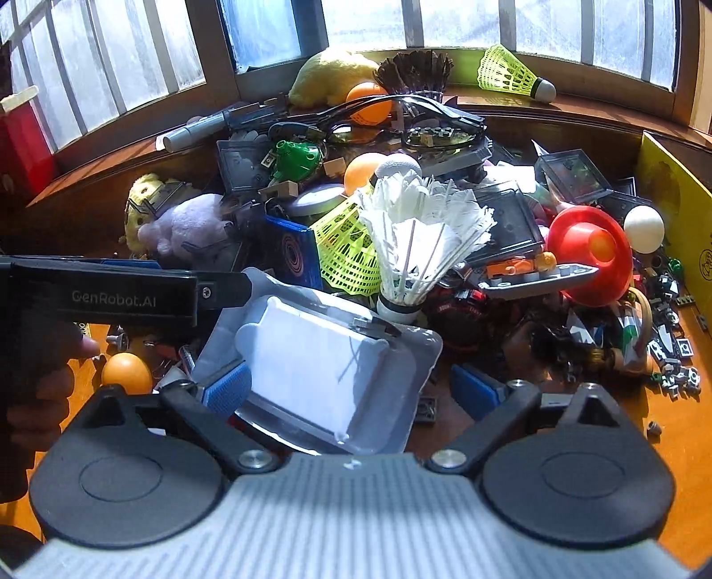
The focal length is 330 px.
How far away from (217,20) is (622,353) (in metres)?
0.512

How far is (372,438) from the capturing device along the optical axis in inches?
5.43

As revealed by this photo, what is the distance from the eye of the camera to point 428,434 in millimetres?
167

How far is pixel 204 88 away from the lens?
1.246 feet

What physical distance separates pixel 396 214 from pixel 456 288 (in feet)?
0.176

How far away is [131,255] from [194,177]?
0.405 ft

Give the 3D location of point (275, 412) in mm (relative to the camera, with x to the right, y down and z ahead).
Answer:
(-37, 61, 147)

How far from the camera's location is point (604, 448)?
0.048 meters

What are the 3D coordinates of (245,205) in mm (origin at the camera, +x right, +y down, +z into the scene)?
(-81, -59, 238)

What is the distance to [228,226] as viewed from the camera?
0.254 metres

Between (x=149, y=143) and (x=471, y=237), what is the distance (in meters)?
0.429

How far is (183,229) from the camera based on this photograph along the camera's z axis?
9.77 inches

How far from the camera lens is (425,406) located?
17.6 centimetres

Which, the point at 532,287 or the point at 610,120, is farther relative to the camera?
the point at 610,120

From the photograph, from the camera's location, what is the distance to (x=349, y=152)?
9.78 inches

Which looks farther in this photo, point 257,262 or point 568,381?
point 257,262

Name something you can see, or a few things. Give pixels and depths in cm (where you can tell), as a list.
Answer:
- worktop (673,463)
- clear blister tray (311,369)
- white shuttlecock (418,240): 15.1 cm
